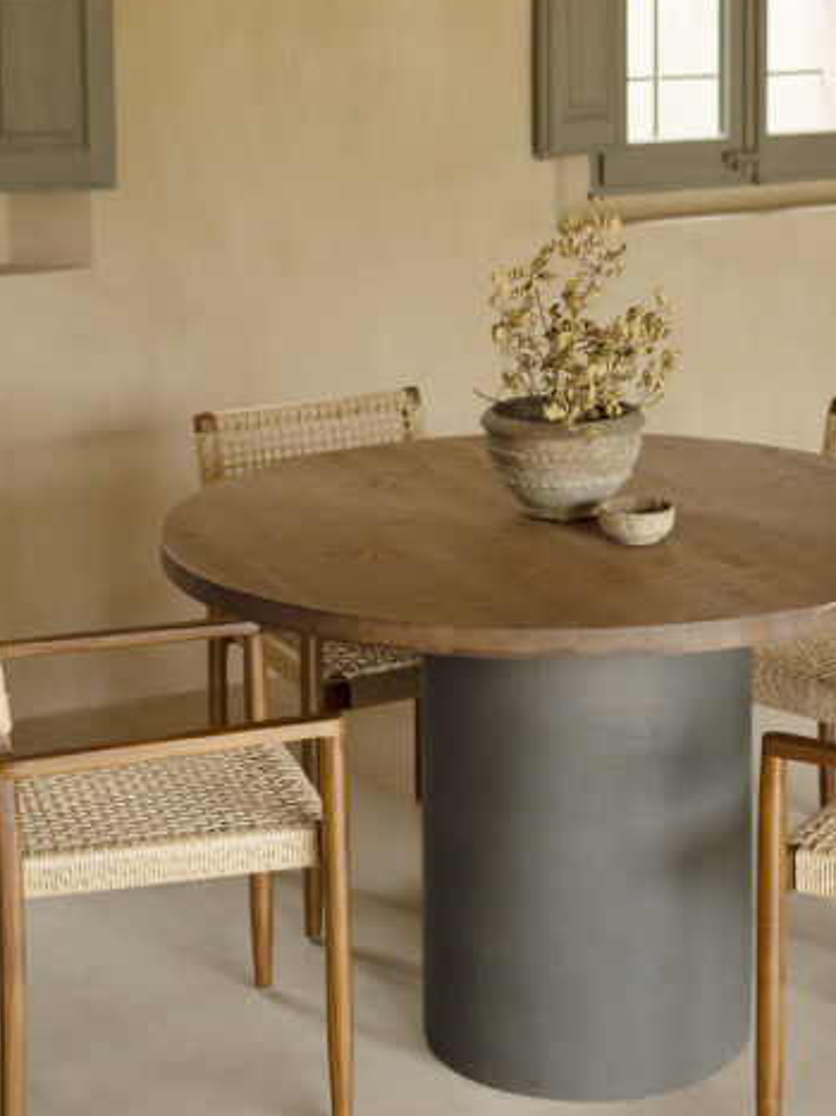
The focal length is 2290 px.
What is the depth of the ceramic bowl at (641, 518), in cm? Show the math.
Endpoints: (595, 516), (675, 522)
Actual size ≈ 12.5 cm
Size in the image = √((675 - 595)² + (522 - 516)²) = 80 px
Depth = focal length × actual size / size in the image = 2290 × 12.5 / 80 = 357.8 cm
